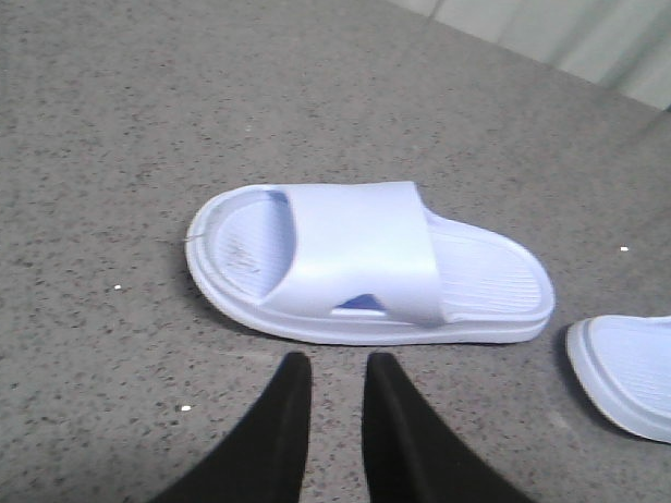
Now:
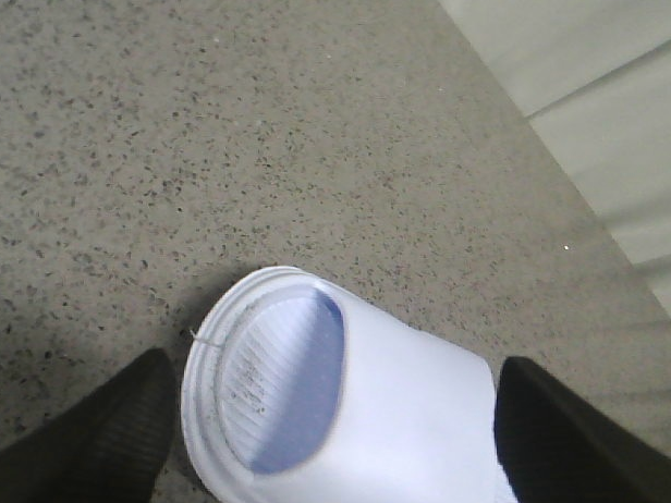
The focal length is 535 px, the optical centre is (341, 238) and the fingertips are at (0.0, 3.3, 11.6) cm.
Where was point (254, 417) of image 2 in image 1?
[253, 275]
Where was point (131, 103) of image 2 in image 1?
[93, 139]
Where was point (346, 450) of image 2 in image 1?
[310, 265]
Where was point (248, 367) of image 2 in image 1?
[234, 249]
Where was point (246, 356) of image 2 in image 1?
[229, 243]
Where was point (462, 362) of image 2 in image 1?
[388, 190]
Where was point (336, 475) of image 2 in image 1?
[310, 279]
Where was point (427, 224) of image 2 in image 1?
[360, 128]
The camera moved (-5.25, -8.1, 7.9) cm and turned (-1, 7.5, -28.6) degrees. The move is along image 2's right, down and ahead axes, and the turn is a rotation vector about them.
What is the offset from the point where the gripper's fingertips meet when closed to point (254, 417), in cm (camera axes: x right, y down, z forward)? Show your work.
Match in image 1: (253, 275)
Lens distortion: small
With the camera's turn undone = (253, 275) rotated by (1, -7.5, 28.6) degrees = (177, 201)
Parallax in y = 201 − 417 = -216 px
Pixels from centre = 201 − 238 = -37 px
Depth = (focal length × move down − pixels from centre × move ahead) / parallax = (535 × (-8.1) − (-37) × 7.9) / (-216) = (-4333.5 − (-292.3)) / (-216) = -4041.2 / (-216) = 18.7 cm
Right of the camera = (x − centre x) × depth / focal length = (254 − 341) × 18.7 / 535 = -3.0 cm
Down from the camera = (y − centre y) × depth / focal length = (417 − 238) × 18.7 / 535 = 6.3 cm
From the fingertips = (right, down, depth) − fingertips = (-3.0, 6.3, 18.7) − (0.0, 3.3, 11.6) = (-3.0, 3.0, 7.1) cm
Between the fingers? no
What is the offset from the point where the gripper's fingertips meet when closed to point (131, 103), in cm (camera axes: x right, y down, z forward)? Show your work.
Match in image 1: (93, 139)
Lens distortion: small
With the camera's turn undone = (93, 139) rotated by (1, -7.5, 28.6) degrees = (92, -9)
Parallax in y = -9 − 103 = -112 px
Pixels from centre = -9 − 238 = -247 px
Depth = (focal length × move down − pixels from centre × move ahead) / parallax = (535 × (-8.1) − (-247) × 7.9) / (-112) = (-4333.5 − (-1951.3)) / (-112) = -2382.2 / (-112) = 21.3 cm
Right of the camera = (x − centre x) × depth / focal length = (131 − 341) × 21.3 / 535 = -8.4 cm
Down from the camera = (y − centre y) × depth / focal length = (103 − 238) × 21.3 / 535 = -5.4 cm
From the fingertips = (right, down, depth) − fingertips = (-8.4, -5.4, 21.3) − (0.0, 3.3, 11.6) = (-8.4, -8.7, 9.7) cm
Between the fingers? no
